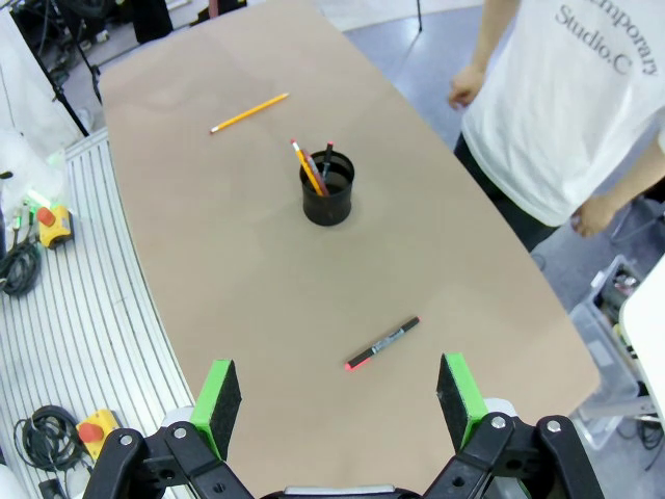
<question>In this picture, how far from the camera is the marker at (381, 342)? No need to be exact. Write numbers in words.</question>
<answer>fifty-five centimetres</answer>
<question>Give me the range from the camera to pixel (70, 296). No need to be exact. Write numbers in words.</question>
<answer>seventy-one centimetres</answer>
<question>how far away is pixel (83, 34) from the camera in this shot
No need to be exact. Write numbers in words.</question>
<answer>two hundred five centimetres</answer>
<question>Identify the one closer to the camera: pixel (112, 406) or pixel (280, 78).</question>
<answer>pixel (112, 406)</answer>
